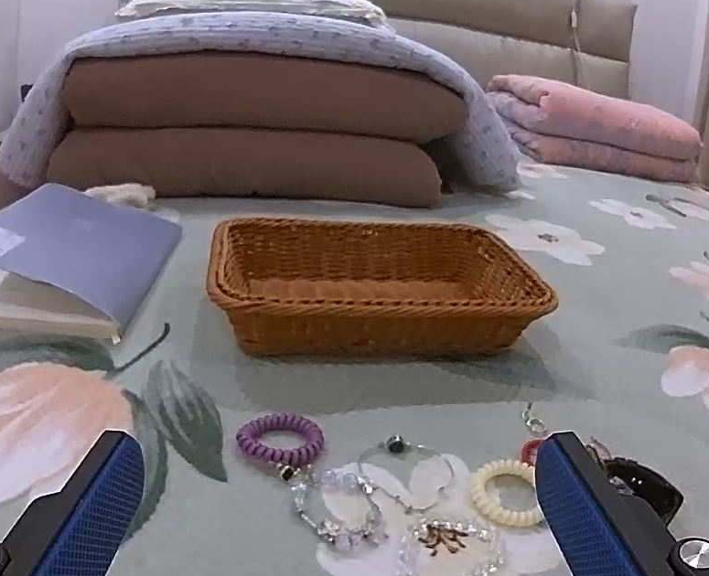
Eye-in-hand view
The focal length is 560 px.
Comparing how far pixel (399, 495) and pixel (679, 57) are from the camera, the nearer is pixel (399, 495).
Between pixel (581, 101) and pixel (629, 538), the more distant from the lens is pixel (581, 101).
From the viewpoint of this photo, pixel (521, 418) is 16.3 inches away.
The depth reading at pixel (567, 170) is 56.7 inches.
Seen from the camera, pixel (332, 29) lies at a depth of 31.8 inches.
